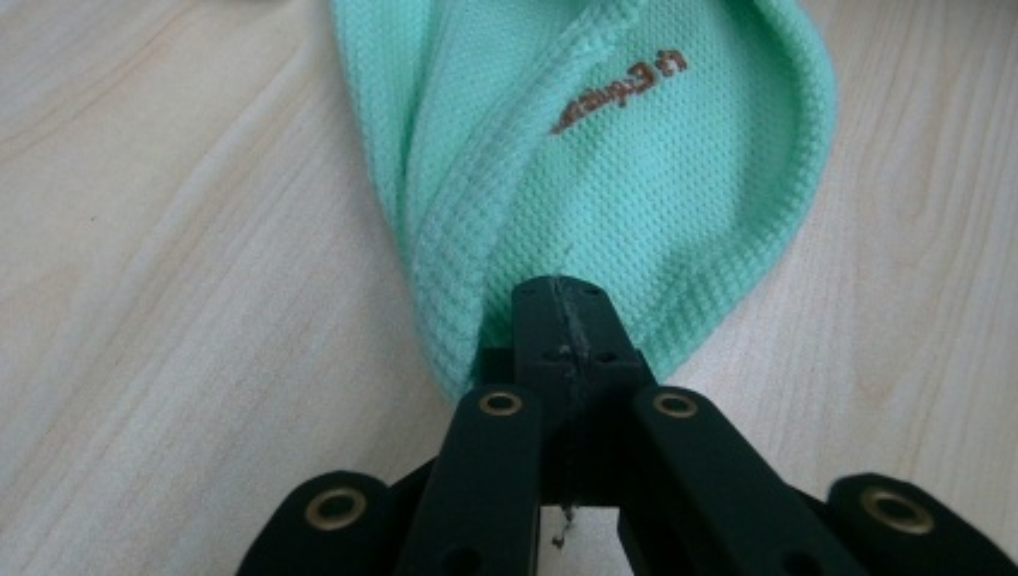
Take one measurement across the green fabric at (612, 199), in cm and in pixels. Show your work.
Real size ≈ 9.1 cm
Opposite edges: (380, 199), (810, 199)
Apparent size = 810 - 380 = 430 px
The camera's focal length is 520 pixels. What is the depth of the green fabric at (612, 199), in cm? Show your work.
Distance from the camera = focal length · real size / apparent size = 520 · 9.1 / 430 = 11.0 cm
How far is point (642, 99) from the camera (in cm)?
11.9
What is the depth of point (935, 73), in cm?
15.5
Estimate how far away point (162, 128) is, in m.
0.12
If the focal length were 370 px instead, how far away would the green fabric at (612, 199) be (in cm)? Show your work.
Distance from the camera = focal length · real size / apparent size = 370 · 9.1 / 430 = 7.8 cm
